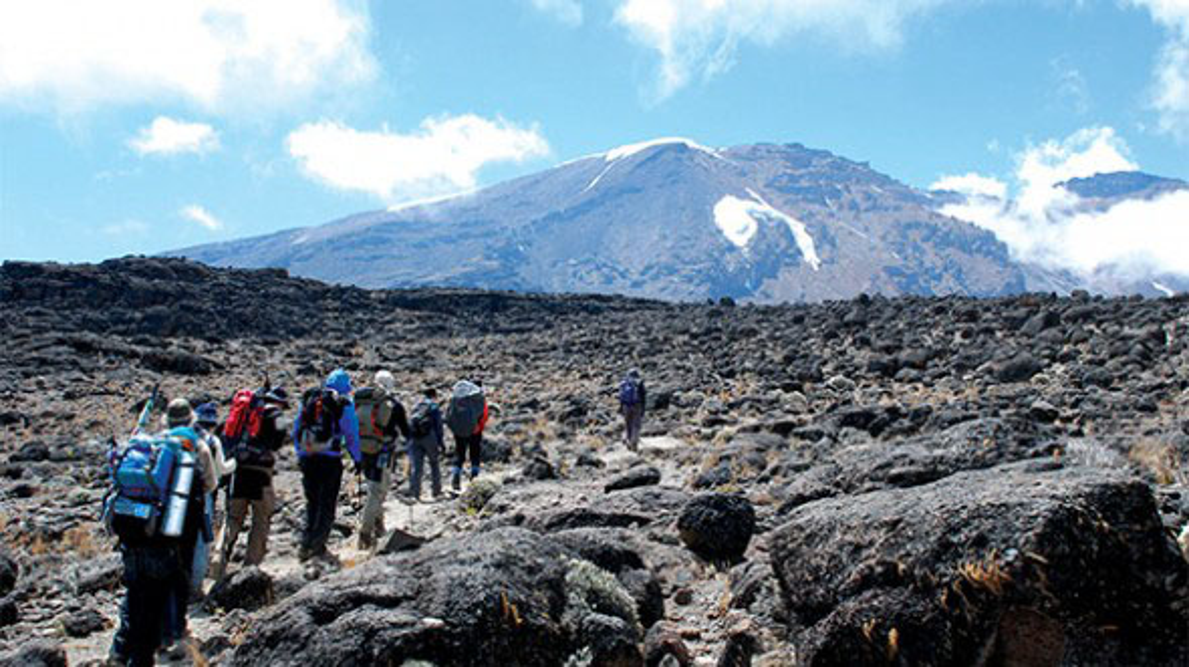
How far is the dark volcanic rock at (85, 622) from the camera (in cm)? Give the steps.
Edge pixels: (64, 632), (105, 617)
Real size ~ 33.7 cm
Apparent size = sqrt((105 - 64)**2 + (632 - 617)**2) = 44 px
Focal length ~ 840 px
Distance from the camera = focal length * real size / apparent size = 840 * 33.7 / 44 = 643.4 cm
